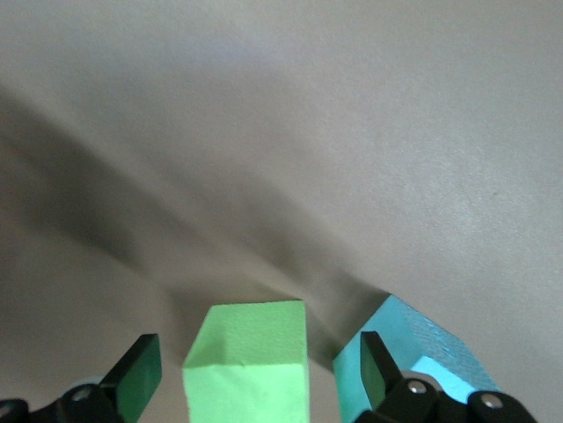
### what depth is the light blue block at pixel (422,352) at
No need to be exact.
157mm

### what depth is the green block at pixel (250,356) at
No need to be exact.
168mm

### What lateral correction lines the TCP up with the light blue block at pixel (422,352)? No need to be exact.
75mm to the right

